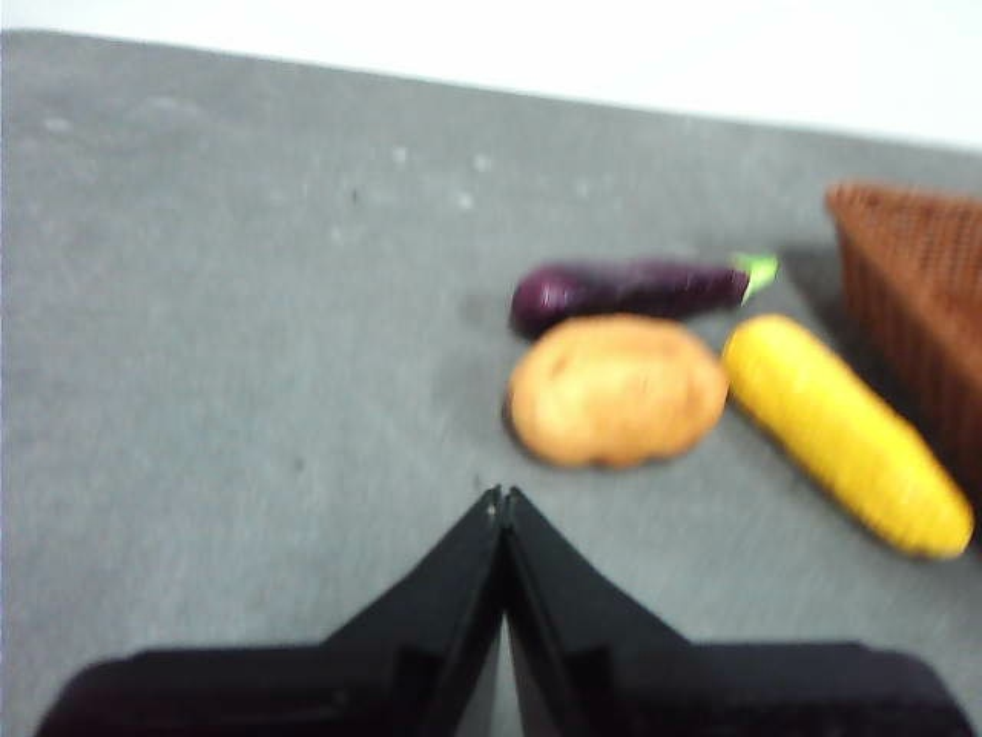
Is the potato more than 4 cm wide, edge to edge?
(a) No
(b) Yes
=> b
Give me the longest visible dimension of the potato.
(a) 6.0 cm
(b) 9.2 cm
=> b
